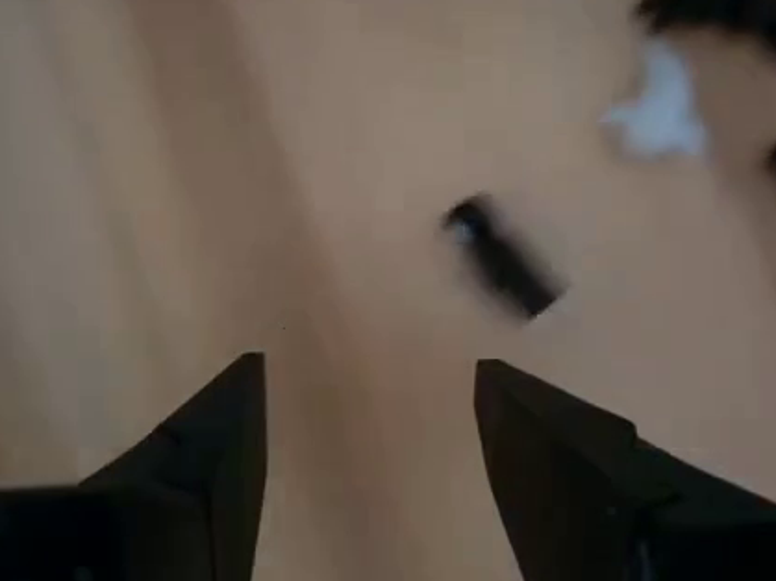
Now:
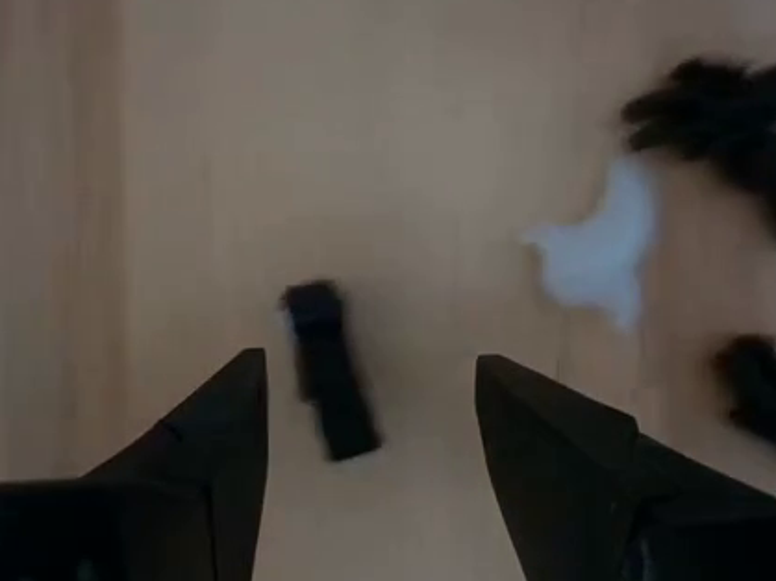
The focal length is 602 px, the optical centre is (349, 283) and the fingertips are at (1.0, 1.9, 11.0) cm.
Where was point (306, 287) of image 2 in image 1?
[461, 205]
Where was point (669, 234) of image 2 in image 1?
[703, 83]
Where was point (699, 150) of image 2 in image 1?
[703, 17]
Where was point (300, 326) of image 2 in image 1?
[474, 229]
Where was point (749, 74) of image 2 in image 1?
out of view
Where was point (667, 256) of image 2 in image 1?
[707, 99]
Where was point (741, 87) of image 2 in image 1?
out of view
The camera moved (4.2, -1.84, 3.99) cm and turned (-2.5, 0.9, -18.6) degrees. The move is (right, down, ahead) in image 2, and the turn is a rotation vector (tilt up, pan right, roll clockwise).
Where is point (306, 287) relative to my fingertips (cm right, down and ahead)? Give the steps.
In image 1: (461, 205)
Lens distortion: small
Corrected for the turn = (461, 205) rotated by (2.5, -0.9, 18.6) degrees = (475, 217)
Shift in x = 475 - 306 = 169 px
Pixels from centre = 475 - 349 = 126 px
Depth = (focal length × move right - pixels from centre × move ahead) / shift = (602 × 4.2 - 126 × 3.99) / 169 = (2528.4 - 502.74) / 169 = 2025.66 / 169 = 12.0 cm
Right of the camera = (x - centre x) × depth / focal length = (306 - 349) × 12.0 / 602 = -0.9 cm
Down from the camera = (y - centre y) × depth / focal length = (287 - 283) × 12.0 / 602 = 0.1 cm
Offset = (right, down, depth) - fingertips = (-0.9, 0.1, 12.0) - (1.0, 1.9, 11.0) = (-1.9, -1.8, 1.0) cm
Between the fingers? no
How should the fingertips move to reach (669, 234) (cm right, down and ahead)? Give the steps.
In image 1: (703, 83)
Lens distortion: small
Corrected for the turn = (703, 83) rotated by (2.5, -0.9, 18.6) degrees = (744, 179)
Shift in x = 744 - 669 = 75 px
Pixels from centre = 744 - 349 = 395 px
Depth = (focal length × move right - pixels from centre × move ahead) / shift = (602 × 4.2 - 395 × 3.99) / 75 = (2528.4 - 1576.05) / 75 = 952.35 / 75 = 12.7 cm
Right of the camera = (x - centre x) × depth / focal length = (669 - 349) × 12.7 / 602 = 6.8 cm
Down from the camera = (y - centre y) × depth / focal length = (234 - 283) × 12.7 / 602 = -1.0 cm
Offset = (right, down, depth) - fingertips = (6.8, -1.0, 12.7) - (1.0, 1.9, 11.0) = (5.8, -2.9, 1.7) cm
Between the fingers? no
